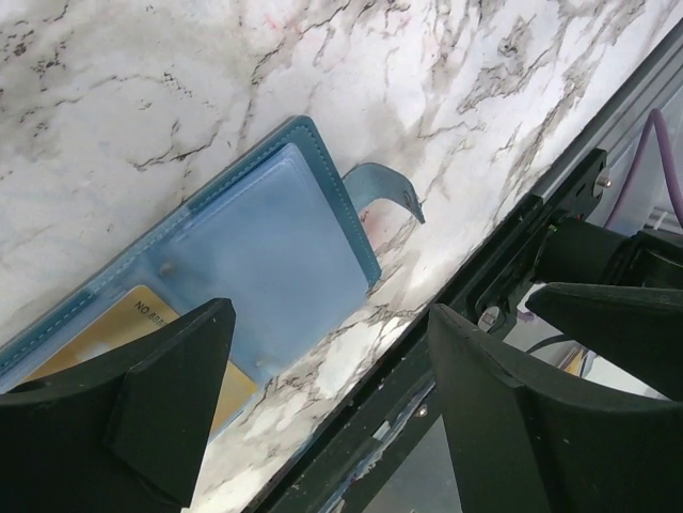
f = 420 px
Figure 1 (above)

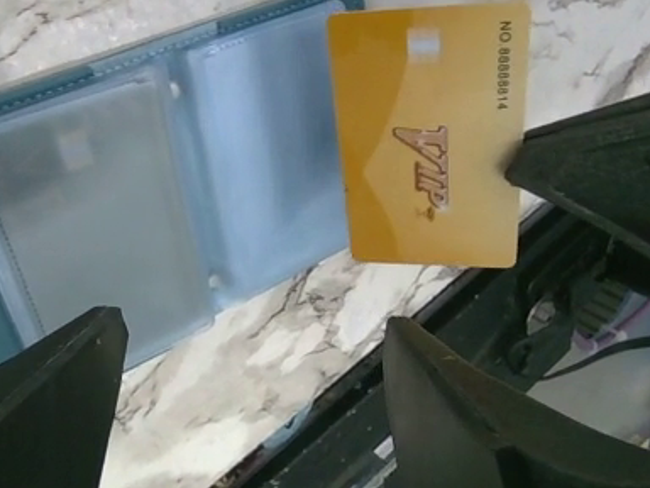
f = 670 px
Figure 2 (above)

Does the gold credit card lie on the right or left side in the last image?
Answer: right
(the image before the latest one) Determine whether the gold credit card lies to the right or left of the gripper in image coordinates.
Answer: left
